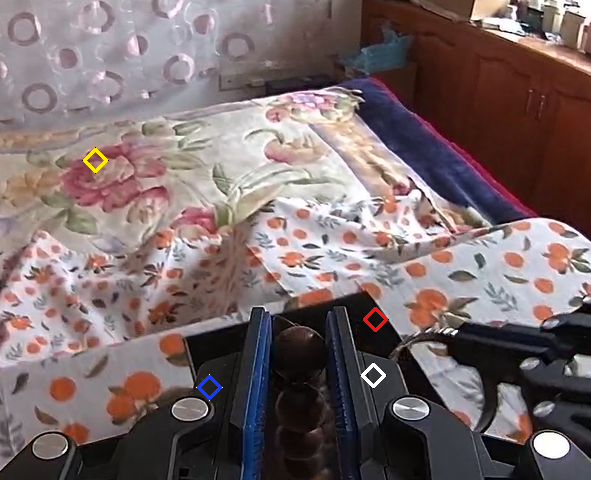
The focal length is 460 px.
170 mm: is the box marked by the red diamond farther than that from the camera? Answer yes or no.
yes
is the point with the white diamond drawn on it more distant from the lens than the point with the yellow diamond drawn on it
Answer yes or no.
no
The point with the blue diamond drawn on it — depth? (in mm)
89 mm
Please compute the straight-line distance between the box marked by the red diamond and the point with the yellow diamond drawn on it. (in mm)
1020 mm
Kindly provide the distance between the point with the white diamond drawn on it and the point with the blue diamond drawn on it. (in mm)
34 mm
